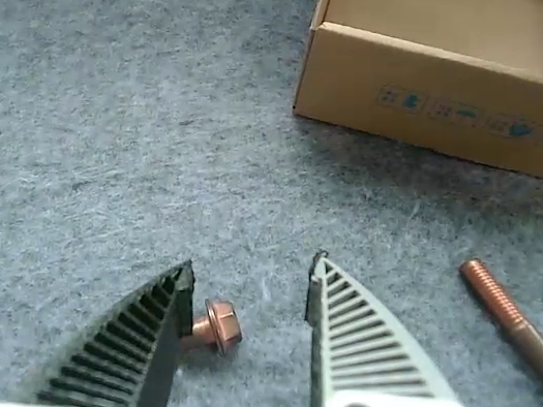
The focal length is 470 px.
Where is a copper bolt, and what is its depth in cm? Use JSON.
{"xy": [215, 330], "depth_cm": 16.2}
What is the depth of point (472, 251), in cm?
19.6
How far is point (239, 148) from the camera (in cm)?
22.1
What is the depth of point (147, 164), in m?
0.216
